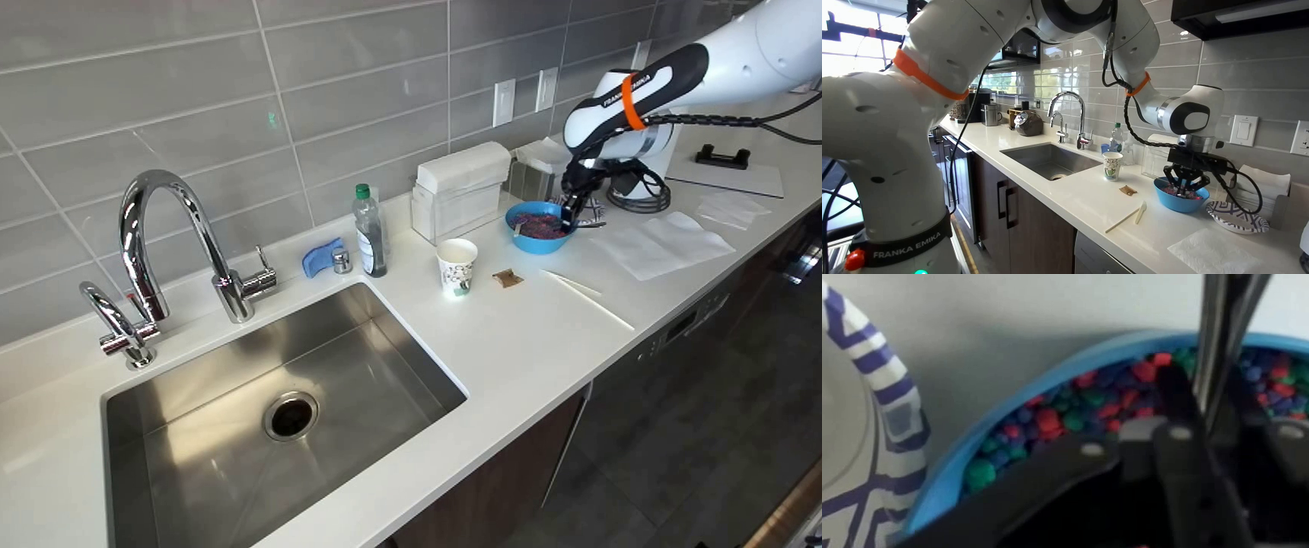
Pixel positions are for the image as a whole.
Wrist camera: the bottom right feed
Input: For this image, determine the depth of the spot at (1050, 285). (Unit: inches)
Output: 8.3 in
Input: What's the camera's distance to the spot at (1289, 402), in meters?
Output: 0.189 m
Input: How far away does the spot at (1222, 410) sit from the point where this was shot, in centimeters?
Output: 15.3 cm
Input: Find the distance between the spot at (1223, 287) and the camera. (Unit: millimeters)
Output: 134 mm
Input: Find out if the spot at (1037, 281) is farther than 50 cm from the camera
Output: no
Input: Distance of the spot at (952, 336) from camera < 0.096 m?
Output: no
